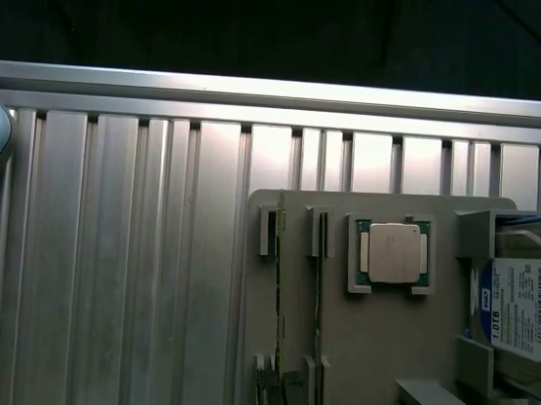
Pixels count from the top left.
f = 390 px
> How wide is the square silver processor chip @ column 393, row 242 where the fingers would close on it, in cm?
3.7 centimetres
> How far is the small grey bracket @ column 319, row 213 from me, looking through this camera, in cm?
26.4 centimetres
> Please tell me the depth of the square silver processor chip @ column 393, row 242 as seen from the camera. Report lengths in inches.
10.8 inches
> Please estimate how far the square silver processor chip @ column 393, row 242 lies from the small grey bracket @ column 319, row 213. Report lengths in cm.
5.9 centimetres
